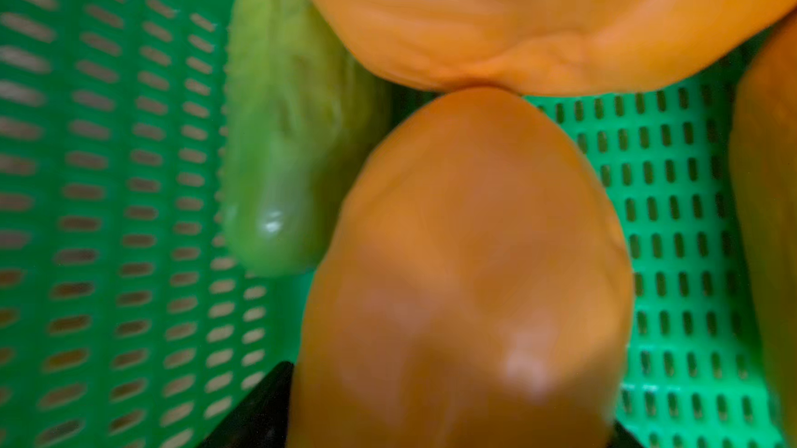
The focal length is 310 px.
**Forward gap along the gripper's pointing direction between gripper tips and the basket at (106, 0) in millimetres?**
54 mm.

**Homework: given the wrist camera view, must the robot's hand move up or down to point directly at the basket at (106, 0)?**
Up.

